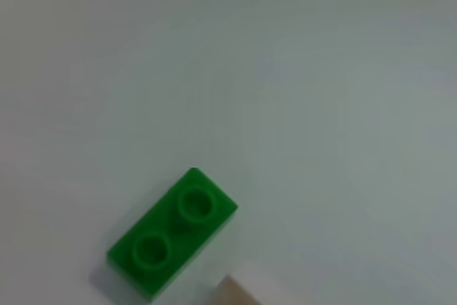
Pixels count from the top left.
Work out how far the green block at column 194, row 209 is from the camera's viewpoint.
19.3 centimetres

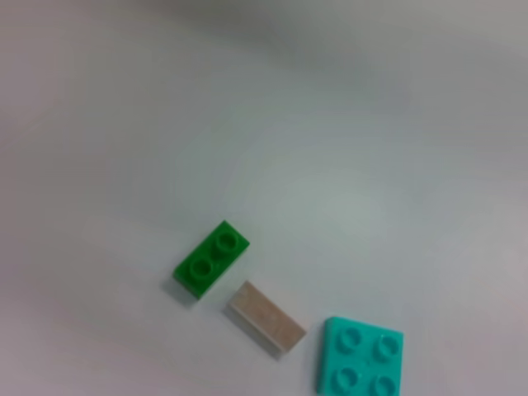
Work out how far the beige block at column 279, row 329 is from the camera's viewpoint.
19.9 centimetres

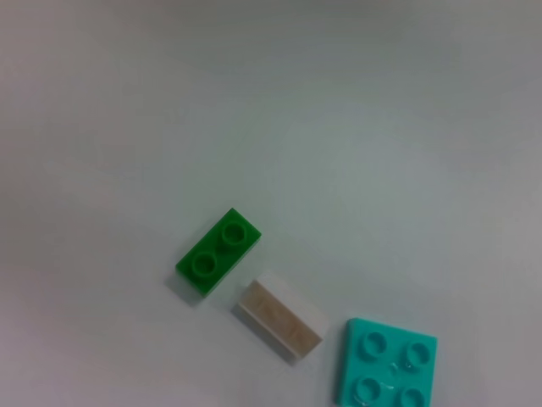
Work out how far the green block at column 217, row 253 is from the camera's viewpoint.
18.5 centimetres

